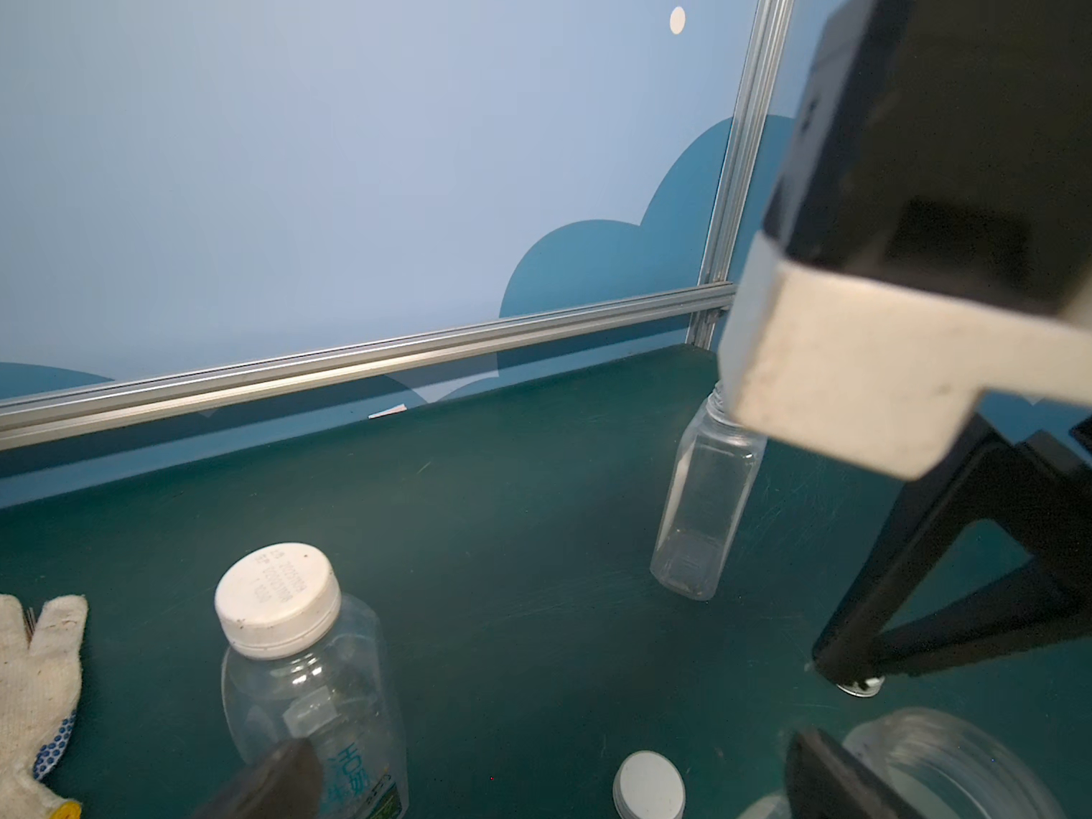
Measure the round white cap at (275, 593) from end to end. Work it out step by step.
True size ≈ 3.9 cm
Opposite edges: (259, 550), (297, 652)
Apparent size = √((297 - 259)² + (652 - 550)²) = 109 px
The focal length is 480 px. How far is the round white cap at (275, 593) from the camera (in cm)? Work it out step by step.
Depth = focal length × true size / apparent size = 480 × 3.9 / 109 = 17.2 cm
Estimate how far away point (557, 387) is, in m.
0.65
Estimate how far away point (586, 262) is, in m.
0.67
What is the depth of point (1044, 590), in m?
0.11
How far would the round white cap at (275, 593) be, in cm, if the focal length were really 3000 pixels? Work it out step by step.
Depth = focal length × true size / apparent size = 3000 × 3.9 / 109 = 107.3 cm
